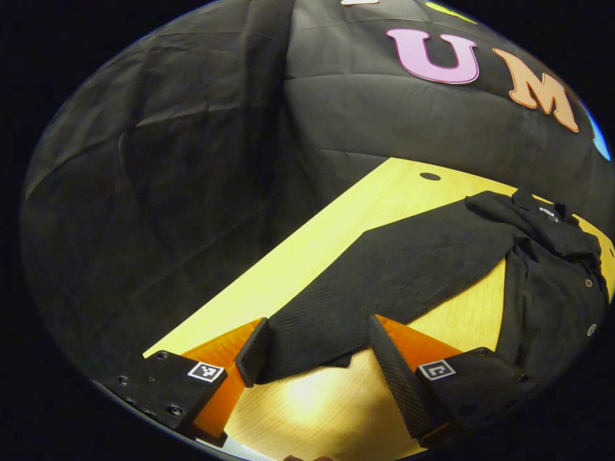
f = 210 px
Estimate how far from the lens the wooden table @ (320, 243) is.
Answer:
0.218 meters
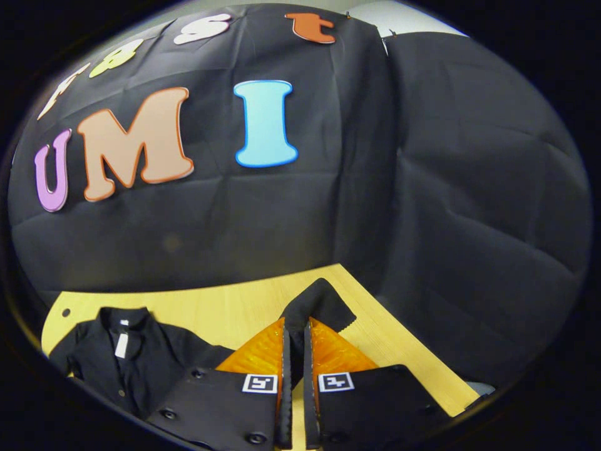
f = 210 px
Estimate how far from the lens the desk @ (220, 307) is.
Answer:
0.423 meters
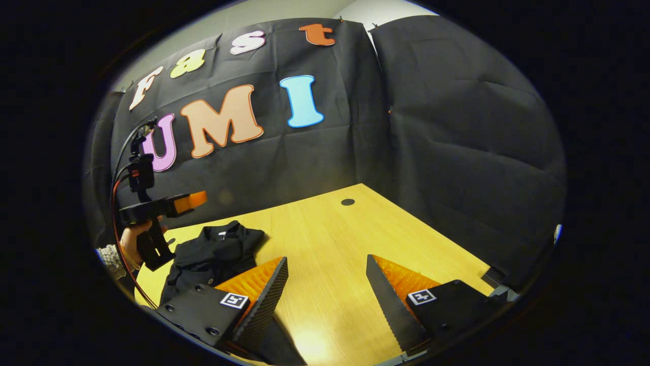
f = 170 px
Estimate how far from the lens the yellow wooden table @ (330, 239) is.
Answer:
0.438 meters
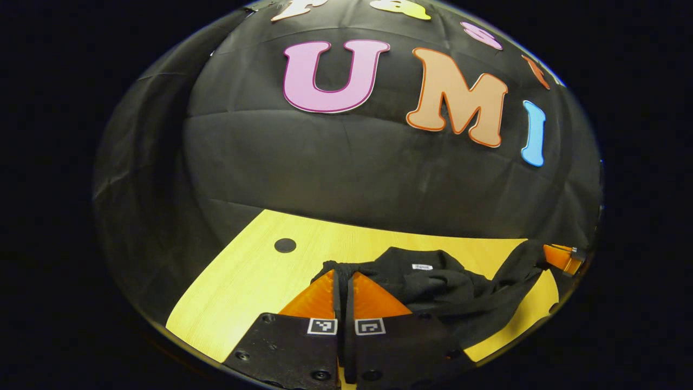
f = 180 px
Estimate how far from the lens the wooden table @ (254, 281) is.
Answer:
0.248 meters
